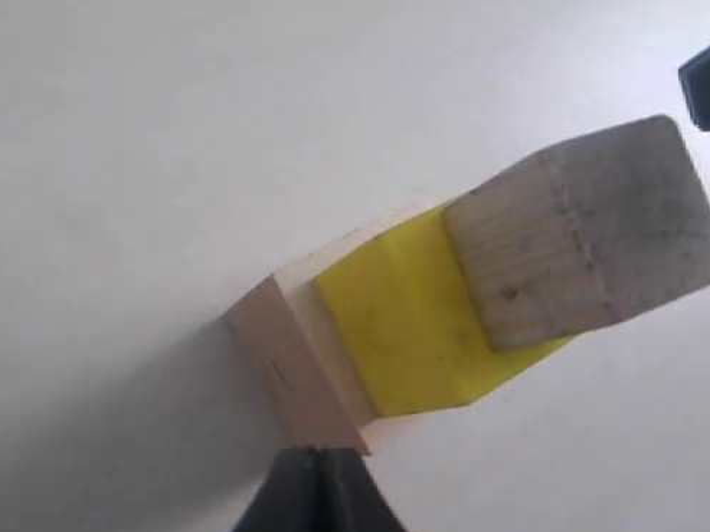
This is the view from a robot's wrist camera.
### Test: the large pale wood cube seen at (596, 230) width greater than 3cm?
Yes.

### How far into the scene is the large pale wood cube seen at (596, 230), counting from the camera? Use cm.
Maybe 17.8cm.

